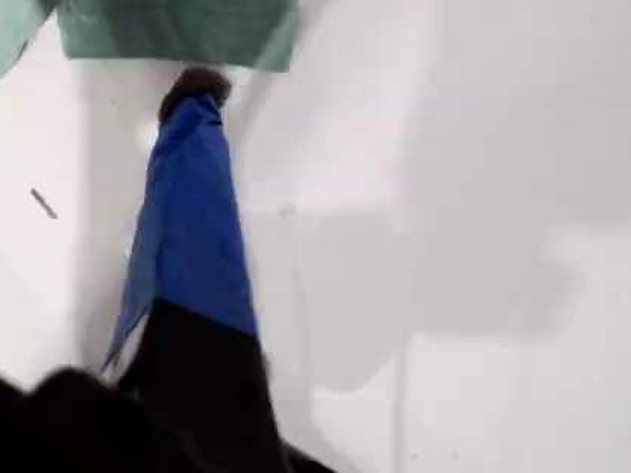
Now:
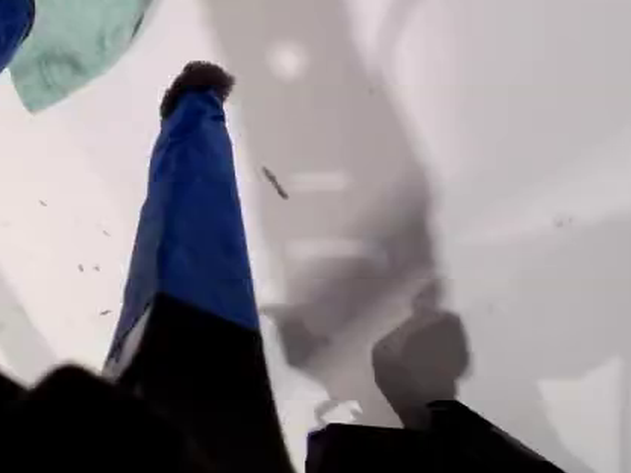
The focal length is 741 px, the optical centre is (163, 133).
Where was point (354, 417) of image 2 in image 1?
hidden
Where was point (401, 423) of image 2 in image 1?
hidden
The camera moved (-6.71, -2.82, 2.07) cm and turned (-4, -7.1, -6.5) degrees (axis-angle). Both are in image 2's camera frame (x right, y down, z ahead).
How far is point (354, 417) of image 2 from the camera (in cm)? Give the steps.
In image 1: hidden, so can't triangulate
Depth by eye: about 34.0 cm
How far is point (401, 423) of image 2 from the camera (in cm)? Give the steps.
In image 1: hidden, so can't triangulate
Depth by eye: about 33.2 cm
